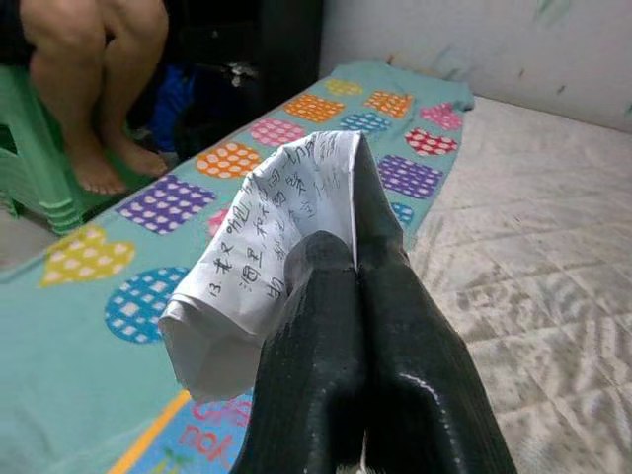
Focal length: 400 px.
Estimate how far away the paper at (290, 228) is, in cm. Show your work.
True size: about 7.1 cm
Edges: (176, 374), (358, 143)
Apparent size = sqrt((358 - 176)^2 + (374 - 143)^2) = 294 px
Distance = focal length * true size / apparent size = 400 * 7.1 / 294 = 9.7 cm
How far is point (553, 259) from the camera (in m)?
0.682
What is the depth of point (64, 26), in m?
0.729
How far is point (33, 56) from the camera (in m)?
0.775
